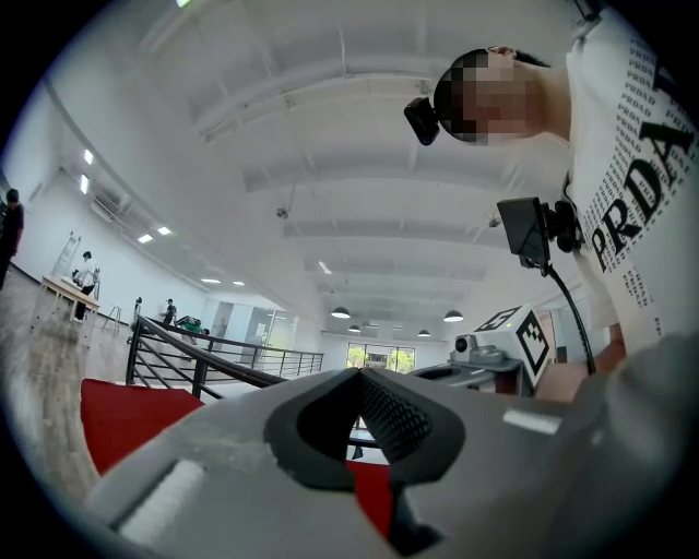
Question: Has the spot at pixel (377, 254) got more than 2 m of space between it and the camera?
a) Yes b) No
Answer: a

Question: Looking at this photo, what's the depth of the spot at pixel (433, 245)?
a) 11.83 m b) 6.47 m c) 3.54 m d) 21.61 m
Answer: c

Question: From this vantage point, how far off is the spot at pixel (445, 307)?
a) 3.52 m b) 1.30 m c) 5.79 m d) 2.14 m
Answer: c

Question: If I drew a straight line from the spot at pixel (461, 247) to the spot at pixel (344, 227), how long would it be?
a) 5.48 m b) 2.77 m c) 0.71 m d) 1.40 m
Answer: b

